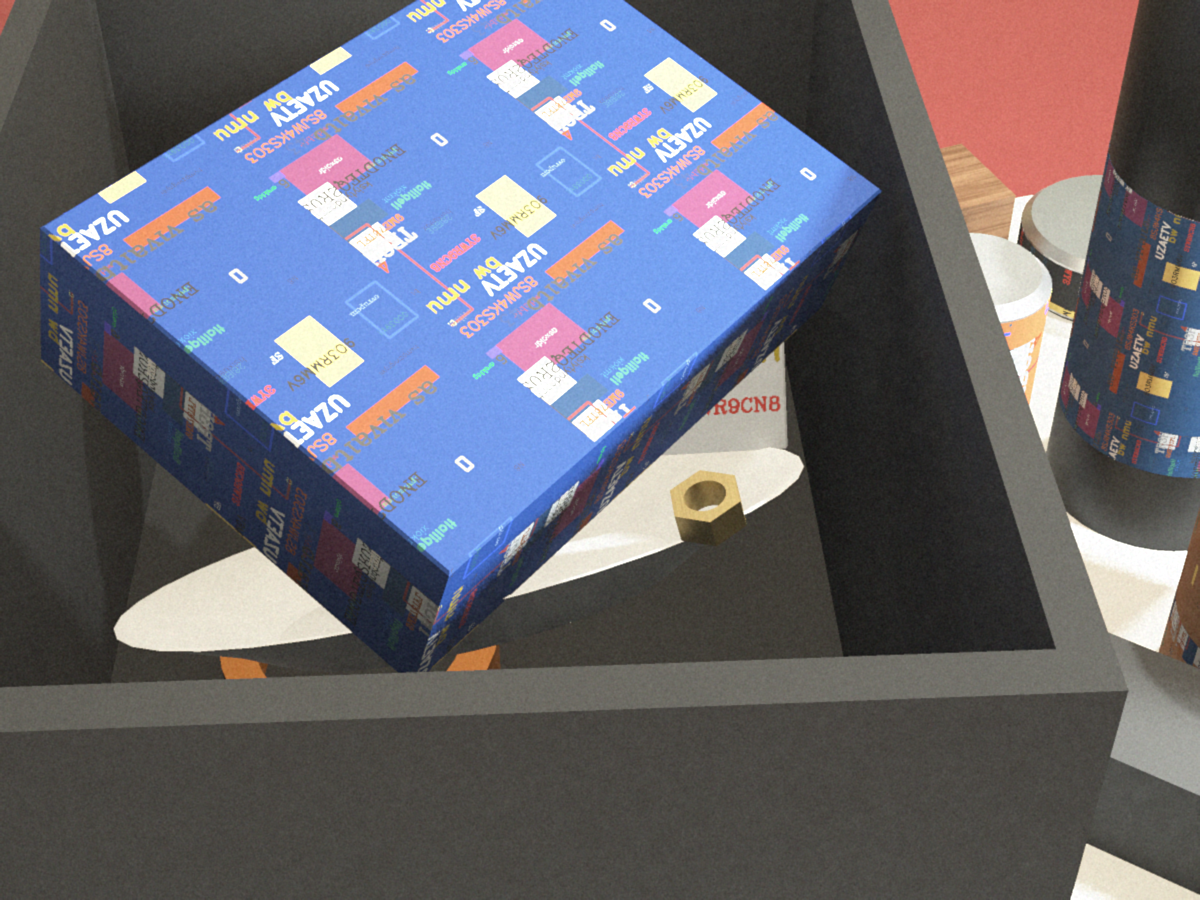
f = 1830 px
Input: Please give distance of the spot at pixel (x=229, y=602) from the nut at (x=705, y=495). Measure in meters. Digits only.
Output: 0.204
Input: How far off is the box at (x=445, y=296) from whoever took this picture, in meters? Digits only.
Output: 0.489
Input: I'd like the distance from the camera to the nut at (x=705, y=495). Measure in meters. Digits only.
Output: 0.530
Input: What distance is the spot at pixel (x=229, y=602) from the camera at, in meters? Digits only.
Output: 0.647
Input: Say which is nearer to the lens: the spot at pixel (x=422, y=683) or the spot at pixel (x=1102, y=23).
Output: spot at pixel (x=422, y=683)
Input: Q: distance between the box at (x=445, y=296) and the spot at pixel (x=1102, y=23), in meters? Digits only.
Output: 2.501
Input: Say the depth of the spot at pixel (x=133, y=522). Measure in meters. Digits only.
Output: 0.730
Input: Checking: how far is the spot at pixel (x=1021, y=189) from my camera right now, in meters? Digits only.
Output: 2.432
